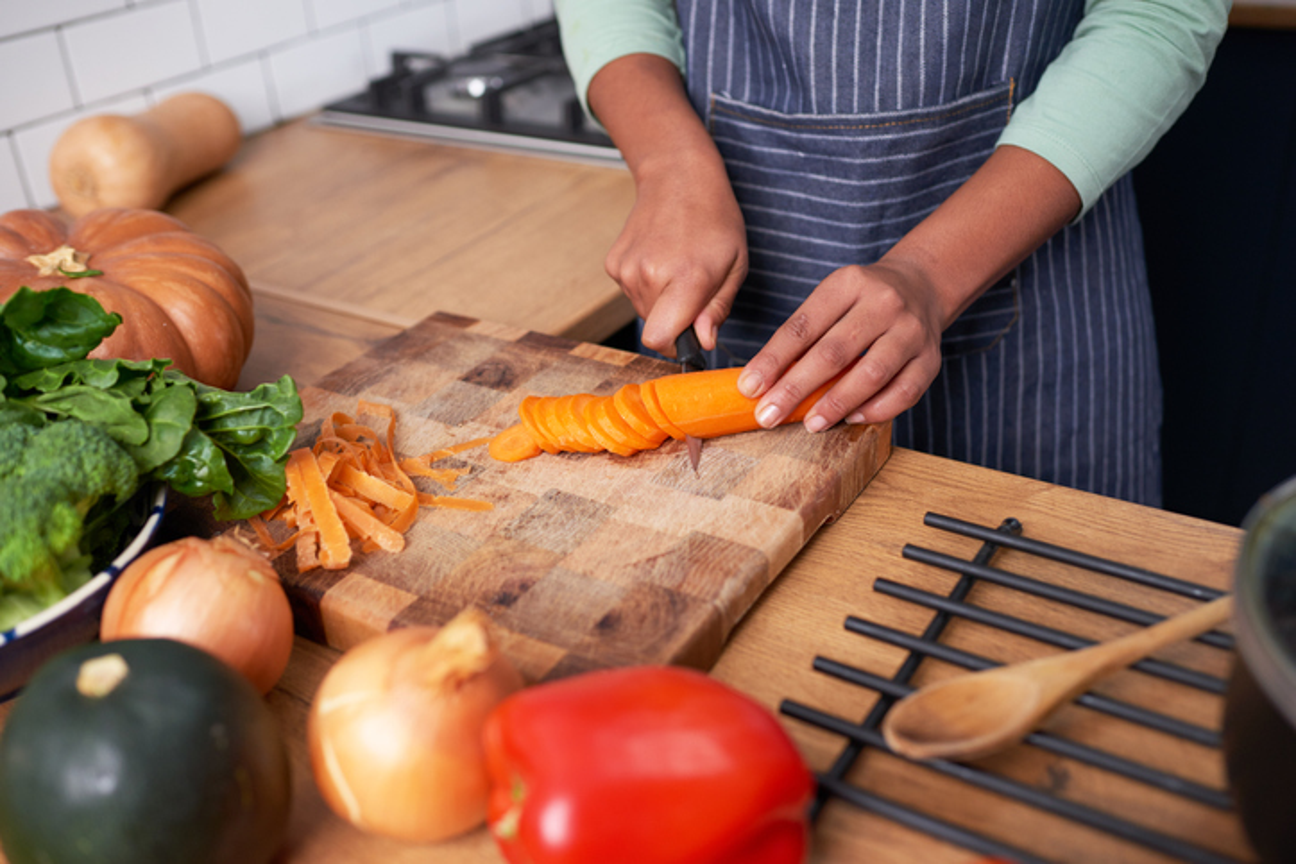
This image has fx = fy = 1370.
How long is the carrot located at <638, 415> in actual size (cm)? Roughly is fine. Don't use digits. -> Twenty-two centimetres.
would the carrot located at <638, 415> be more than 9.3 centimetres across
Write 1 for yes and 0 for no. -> 0
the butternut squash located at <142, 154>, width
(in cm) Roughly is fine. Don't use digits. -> Nine centimetres.
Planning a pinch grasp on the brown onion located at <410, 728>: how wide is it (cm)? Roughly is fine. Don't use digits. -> Eight centimetres.
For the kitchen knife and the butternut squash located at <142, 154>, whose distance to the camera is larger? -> The butternut squash.
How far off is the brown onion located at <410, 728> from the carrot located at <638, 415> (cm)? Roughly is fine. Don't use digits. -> Thirty-one centimetres.
